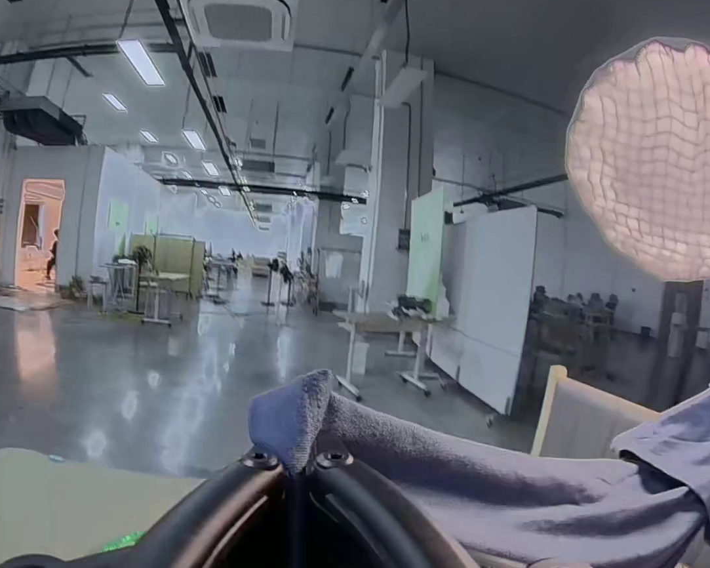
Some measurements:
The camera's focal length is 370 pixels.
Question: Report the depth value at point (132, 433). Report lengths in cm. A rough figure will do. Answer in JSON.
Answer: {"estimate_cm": 201}

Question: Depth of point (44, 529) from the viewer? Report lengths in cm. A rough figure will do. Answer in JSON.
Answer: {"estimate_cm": 56}

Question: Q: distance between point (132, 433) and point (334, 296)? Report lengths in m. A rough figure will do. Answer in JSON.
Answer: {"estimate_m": 5.56}

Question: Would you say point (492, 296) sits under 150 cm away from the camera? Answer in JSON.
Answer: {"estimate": false}

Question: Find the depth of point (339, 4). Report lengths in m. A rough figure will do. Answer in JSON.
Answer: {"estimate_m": 4.79}

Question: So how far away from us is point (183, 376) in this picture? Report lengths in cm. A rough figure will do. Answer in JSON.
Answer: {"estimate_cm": 326}

